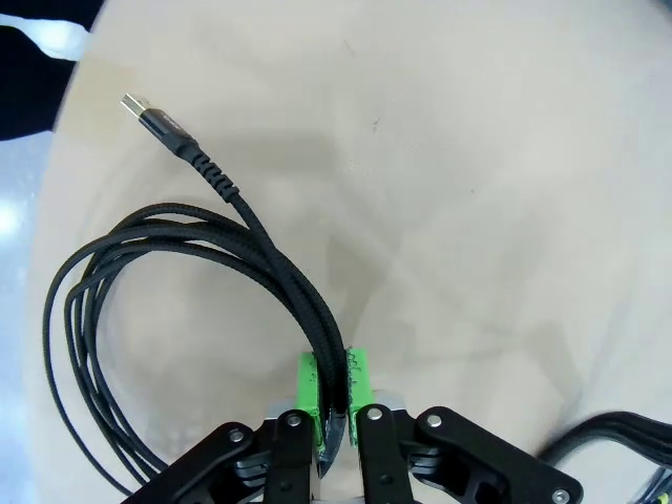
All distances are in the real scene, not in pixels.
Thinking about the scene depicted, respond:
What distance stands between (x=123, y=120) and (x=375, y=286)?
0.487ft

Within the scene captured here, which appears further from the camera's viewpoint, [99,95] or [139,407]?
[139,407]

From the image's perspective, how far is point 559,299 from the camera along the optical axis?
19.4cm

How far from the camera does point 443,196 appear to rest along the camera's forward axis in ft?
0.57

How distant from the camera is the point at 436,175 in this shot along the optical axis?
0.17 m

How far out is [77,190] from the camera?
6.22 inches

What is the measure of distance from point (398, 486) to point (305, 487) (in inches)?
0.84

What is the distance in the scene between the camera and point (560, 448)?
23.0 centimetres

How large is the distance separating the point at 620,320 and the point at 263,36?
0.27 meters

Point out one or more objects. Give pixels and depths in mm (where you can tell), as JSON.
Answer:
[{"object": "tan desk", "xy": [505, 189], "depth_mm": 173}, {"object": "looped black cable", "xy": [158, 282]}, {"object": "small metal-tipped plug", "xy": [142, 112]}]

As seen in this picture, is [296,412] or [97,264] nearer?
[296,412]

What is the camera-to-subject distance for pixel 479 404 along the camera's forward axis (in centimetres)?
21.2

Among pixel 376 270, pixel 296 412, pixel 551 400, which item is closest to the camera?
pixel 296 412

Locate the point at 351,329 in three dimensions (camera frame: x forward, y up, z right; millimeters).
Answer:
(190, -29, 4)

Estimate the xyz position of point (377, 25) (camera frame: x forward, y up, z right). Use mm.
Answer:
(146, 111, 15)

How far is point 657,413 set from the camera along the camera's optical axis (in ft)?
0.78

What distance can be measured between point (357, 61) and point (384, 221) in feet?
0.24

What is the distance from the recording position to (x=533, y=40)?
150mm
